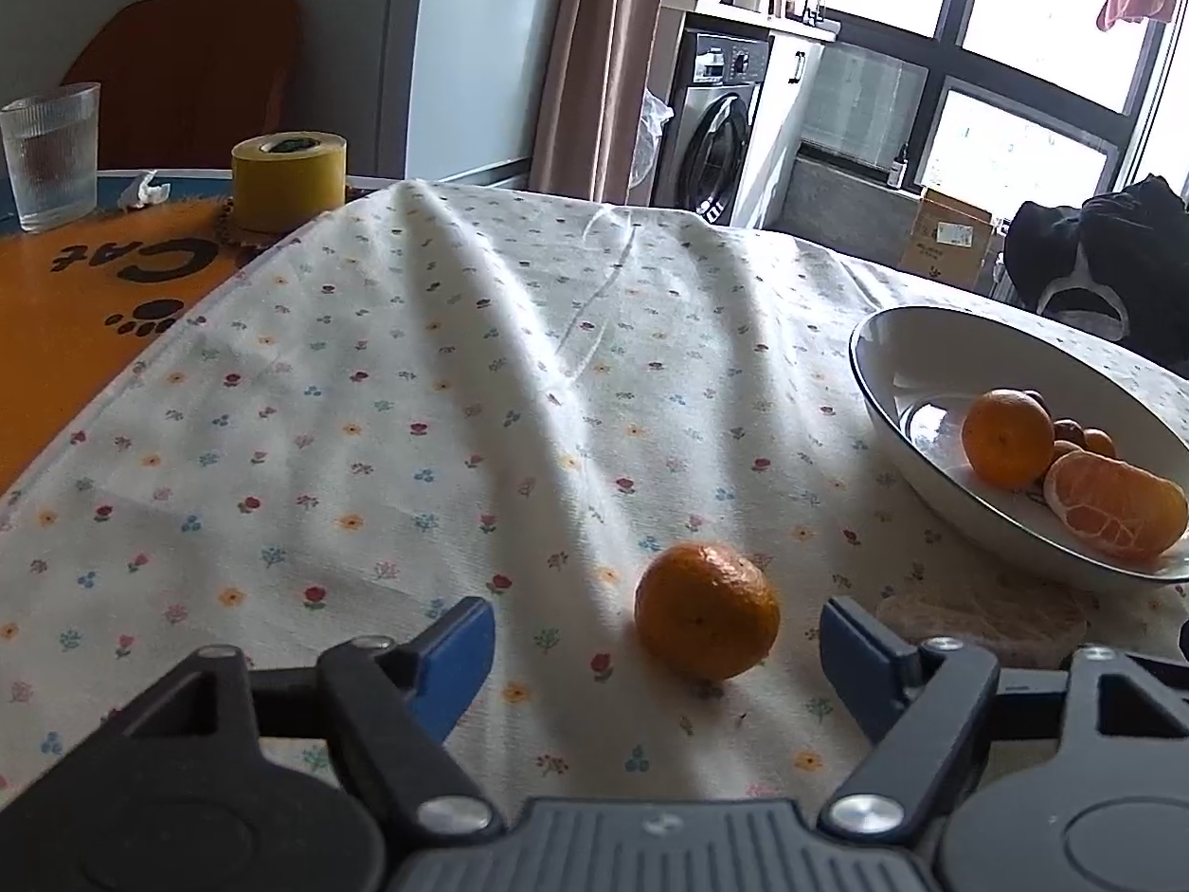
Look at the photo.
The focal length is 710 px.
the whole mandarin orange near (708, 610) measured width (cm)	4.0
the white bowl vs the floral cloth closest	floral cloth
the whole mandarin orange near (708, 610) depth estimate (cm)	17.7
